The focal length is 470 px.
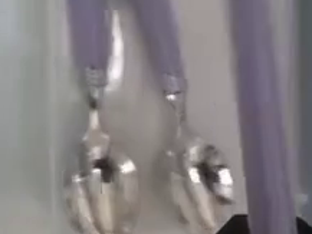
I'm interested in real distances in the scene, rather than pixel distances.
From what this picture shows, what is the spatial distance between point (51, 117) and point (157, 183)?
5.8 centimetres

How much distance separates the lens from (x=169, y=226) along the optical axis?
235mm

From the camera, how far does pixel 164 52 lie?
0.227m

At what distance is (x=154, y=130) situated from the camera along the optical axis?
0.227 meters

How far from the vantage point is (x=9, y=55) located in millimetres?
209

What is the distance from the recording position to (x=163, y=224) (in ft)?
0.766

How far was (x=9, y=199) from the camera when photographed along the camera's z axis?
0.694ft

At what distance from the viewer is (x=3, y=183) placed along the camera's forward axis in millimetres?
211

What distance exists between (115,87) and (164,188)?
0.054 metres

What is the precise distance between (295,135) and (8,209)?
5.82 inches

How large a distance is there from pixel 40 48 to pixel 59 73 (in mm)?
13

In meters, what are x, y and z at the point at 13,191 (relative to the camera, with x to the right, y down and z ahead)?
(-0.061, 0.033, 0.212)

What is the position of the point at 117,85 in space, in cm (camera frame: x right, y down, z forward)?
(-1.7, -1.4, 22.2)

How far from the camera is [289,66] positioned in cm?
24.7

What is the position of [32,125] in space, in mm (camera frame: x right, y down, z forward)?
(-53, 4, 213)

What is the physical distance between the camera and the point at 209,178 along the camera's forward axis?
0.741 ft
